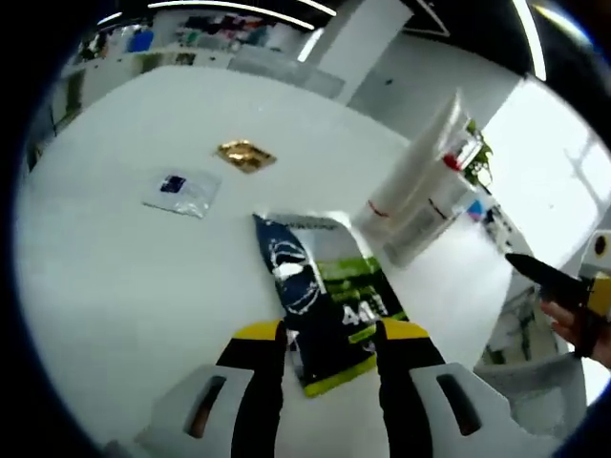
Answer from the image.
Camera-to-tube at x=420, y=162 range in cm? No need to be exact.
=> 17 centimeters
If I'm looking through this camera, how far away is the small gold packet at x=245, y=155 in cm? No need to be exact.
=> 23 centimeters
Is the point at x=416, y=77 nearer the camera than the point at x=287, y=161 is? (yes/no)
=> No
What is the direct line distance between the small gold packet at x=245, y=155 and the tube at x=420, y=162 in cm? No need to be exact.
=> 20 centimeters
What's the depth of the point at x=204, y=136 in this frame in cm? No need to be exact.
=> 22 centimeters
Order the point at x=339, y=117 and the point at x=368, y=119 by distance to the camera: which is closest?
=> The point at x=339, y=117
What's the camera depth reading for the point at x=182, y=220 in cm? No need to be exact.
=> 13 centimeters
